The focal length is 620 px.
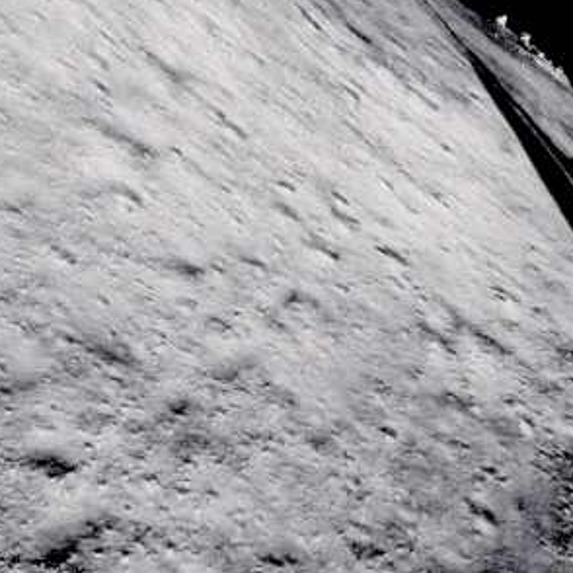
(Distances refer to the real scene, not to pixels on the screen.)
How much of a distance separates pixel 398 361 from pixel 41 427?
29.1 feet

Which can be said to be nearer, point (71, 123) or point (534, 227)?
point (71, 123)

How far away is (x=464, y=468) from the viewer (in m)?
14.7

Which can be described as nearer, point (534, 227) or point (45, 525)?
point (45, 525)

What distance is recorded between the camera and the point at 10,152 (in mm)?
10562

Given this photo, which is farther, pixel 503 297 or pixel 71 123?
pixel 503 297

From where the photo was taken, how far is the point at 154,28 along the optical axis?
15181 millimetres

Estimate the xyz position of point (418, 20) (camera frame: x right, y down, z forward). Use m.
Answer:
(7.64, -15.40, 33.81)

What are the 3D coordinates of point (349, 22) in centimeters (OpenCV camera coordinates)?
(272, -1120, 2497)

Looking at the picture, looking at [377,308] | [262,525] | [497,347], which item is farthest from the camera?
[497,347]

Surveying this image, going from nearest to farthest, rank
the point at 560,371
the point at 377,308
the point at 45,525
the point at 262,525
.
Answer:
the point at 45,525 → the point at 262,525 → the point at 377,308 → the point at 560,371

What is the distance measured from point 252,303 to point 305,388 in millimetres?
2016

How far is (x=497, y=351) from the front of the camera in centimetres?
1863

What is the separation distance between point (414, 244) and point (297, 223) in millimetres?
5085

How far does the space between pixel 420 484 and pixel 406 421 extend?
139cm

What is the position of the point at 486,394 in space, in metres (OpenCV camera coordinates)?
(5.47, 2.83, 17.01)

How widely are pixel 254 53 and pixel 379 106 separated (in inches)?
245

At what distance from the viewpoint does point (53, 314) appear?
9708 mm

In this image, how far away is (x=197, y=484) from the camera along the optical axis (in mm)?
10023

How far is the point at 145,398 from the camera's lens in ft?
33.4

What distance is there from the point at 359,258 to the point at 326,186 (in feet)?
7.62

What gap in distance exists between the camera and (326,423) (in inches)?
499

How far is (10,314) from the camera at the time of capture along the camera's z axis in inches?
363
